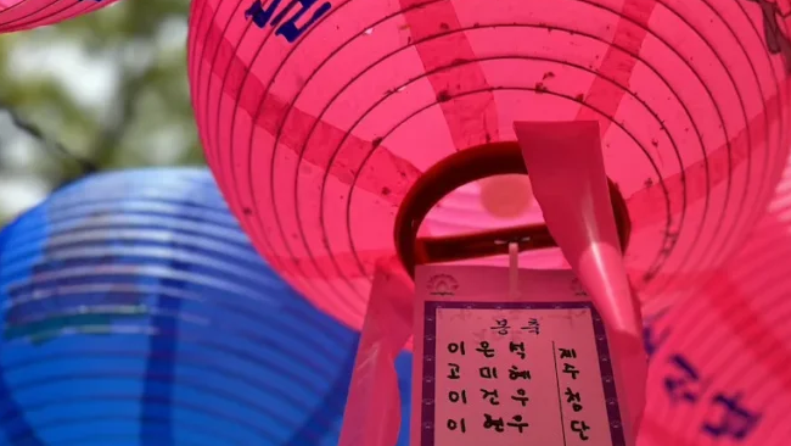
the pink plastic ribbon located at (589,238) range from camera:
71.2 cm
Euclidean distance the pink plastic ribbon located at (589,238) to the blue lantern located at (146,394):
31.2 cm
